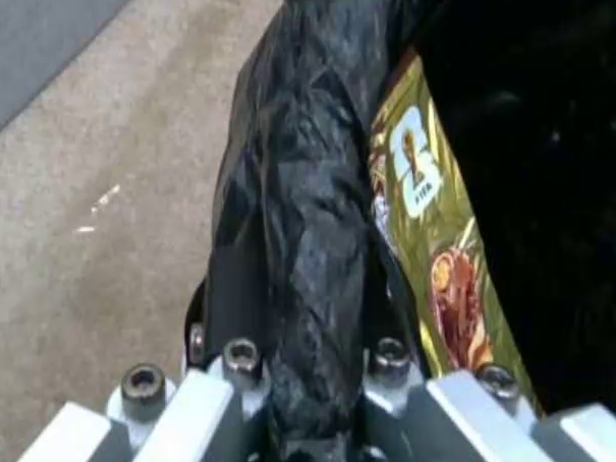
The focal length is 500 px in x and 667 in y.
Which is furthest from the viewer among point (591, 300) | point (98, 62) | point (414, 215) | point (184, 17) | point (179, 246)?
point (184, 17)

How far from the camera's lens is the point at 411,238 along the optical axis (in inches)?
7.63

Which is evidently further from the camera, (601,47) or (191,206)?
(191,206)

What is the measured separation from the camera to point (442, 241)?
204 millimetres

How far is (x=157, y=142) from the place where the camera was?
0.541 meters

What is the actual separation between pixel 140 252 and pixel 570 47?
379mm

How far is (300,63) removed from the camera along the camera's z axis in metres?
0.120

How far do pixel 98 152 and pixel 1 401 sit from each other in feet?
0.718

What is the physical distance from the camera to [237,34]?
65.8 cm

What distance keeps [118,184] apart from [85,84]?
0.119 m

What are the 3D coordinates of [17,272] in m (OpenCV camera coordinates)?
(-0.269, 0.029, 0.429)

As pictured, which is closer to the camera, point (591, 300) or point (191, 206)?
point (591, 300)

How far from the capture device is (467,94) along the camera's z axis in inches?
9.38

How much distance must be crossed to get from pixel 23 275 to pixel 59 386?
3.64 inches

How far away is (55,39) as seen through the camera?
50.8 centimetres

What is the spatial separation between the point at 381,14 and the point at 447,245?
94mm

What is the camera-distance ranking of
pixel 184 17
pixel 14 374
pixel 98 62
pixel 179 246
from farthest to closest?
1. pixel 184 17
2. pixel 98 62
3. pixel 179 246
4. pixel 14 374

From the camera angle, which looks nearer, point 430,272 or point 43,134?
point 430,272

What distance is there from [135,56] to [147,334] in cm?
28.4

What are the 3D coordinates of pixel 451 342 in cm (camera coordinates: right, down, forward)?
(5.6, 3.4, 20.8)

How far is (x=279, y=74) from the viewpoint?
0.399 ft

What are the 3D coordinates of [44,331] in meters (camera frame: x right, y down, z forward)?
(-0.234, 0.067, 0.413)

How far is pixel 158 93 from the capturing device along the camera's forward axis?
0.574 meters
